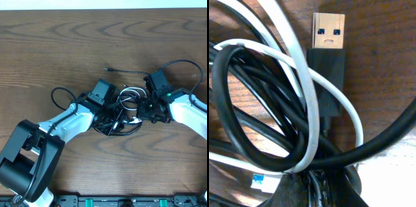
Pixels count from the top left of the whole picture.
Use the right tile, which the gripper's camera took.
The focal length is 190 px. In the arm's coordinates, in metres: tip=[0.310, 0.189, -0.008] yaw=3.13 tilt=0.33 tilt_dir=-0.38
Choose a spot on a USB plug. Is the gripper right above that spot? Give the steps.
USB plug: at (328, 31)
Where the gripper would land: (308, 164)
Offset right in the image ≈ 0.009 m
Offset up in the image ≈ 0.066 m
Image right, in the arm's axes = (cos(yaw), sin(yaw)) = (cos(3.13), sin(3.13)) = (-1.000, 0.012)
Image up, in the arm's axes = (-sin(yaw), cos(yaw)) = (-0.012, -1.000)
Move = offset right × image right + offset up × image up = 0.009 × (-1.000, 0.012) + 0.066 × (-0.012, -1.000) = (-0.010, -0.066) m
New position = tip + move = (0.310, 0.189) + (-0.010, -0.066) = (0.300, 0.123) m
Distance to move = √((-0.010)² + (-0.066)²) = 0.067 m
Lined up (within 0.02 m)? 0.067 ≥ 0.02, so no
